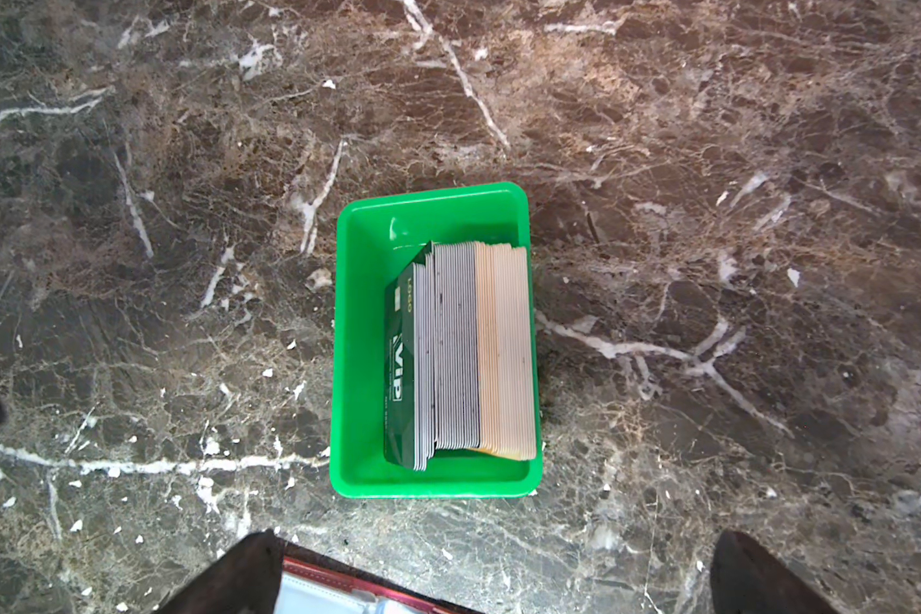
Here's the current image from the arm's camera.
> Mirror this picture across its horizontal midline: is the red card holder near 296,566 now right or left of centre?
Left
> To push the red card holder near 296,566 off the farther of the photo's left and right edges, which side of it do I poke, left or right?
Left
